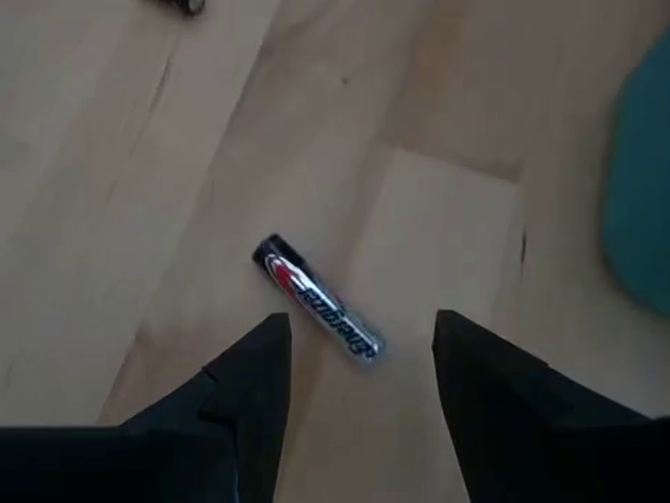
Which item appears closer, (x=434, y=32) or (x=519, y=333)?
(x=519, y=333)

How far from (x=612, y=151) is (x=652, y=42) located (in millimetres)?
48

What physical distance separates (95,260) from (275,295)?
0.053m

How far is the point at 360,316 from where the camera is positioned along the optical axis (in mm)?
131

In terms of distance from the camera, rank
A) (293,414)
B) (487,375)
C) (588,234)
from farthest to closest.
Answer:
(588,234) > (293,414) > (487,375)

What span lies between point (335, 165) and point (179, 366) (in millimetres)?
75

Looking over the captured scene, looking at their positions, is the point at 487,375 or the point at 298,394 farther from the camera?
the point at 298,394

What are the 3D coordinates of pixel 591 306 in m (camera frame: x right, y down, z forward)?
(0.074, 0.016, 0.137)

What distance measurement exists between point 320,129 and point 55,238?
8.6 cm

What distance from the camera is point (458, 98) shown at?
0.153 m

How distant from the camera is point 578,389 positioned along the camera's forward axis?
0.070m

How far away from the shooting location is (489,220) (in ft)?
0.466

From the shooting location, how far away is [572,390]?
0.228 ft

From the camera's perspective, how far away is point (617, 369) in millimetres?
132

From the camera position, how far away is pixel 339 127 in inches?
5.78

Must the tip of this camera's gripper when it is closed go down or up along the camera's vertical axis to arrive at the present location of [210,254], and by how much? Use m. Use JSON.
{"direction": "up", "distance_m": 0.018}

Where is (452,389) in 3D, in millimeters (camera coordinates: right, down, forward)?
(23, 27, 91)

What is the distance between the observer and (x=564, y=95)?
0.157 metres

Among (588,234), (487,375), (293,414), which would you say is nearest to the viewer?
(487,375)

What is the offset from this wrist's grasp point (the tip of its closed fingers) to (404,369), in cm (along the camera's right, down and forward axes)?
(1.4, 1.3, 1.8)

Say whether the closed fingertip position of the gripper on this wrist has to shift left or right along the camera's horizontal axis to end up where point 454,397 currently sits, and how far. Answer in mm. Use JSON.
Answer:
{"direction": "right", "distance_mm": 19}

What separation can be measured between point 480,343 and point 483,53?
113 mm

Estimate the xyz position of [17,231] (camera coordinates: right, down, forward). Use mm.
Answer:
(-93, -6, 129)

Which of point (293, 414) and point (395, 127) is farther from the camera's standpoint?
point (395, 127)

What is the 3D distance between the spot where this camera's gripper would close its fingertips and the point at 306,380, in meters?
0.025

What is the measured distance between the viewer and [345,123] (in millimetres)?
148
